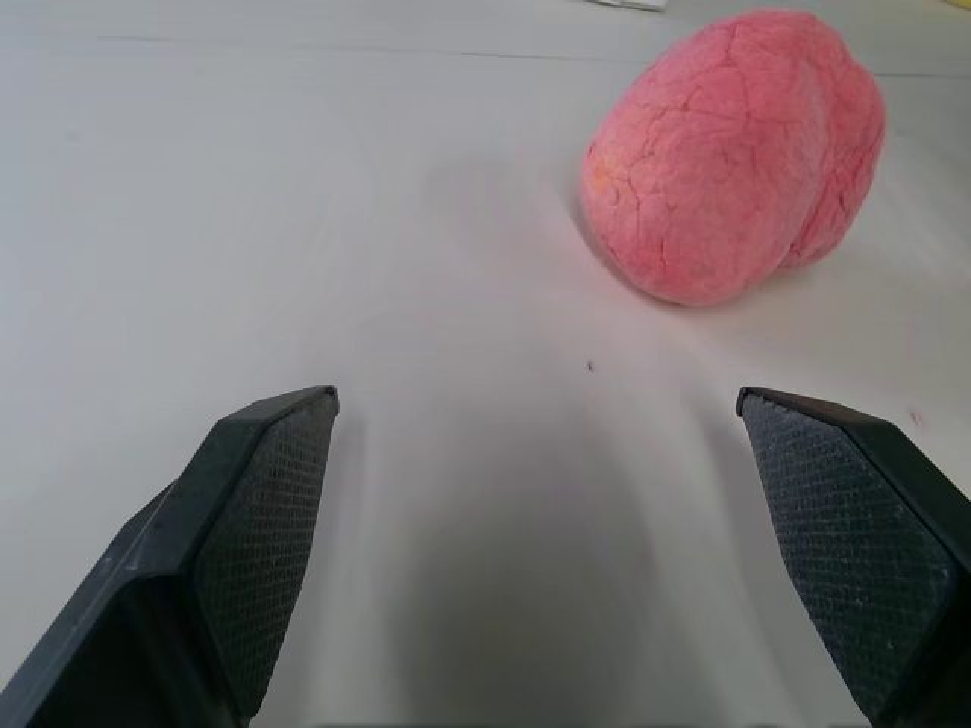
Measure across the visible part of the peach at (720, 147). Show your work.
Real size ≈ 6.5 cm
Edge pixels: (651, 63), (814, 261)
Size in the image = √((814 − 651)² + (261 − 63)²) = 256 px
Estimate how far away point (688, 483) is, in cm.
11.9
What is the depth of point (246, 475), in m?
0.068
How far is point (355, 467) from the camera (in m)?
0.115
